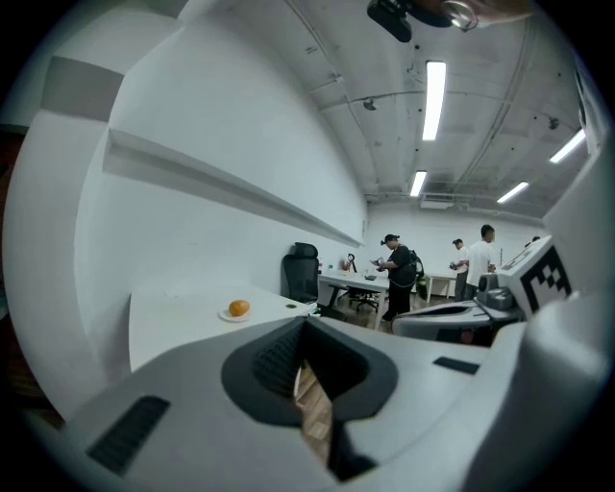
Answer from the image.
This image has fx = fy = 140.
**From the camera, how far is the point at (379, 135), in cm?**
214.5 centimetres

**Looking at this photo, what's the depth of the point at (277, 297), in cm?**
87.1 centimetres

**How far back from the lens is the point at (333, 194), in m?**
2.068 metres

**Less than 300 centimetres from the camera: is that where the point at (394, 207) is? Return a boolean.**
False

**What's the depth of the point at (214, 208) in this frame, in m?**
0.827 metres

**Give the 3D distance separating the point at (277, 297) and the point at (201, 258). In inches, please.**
20.9 inches

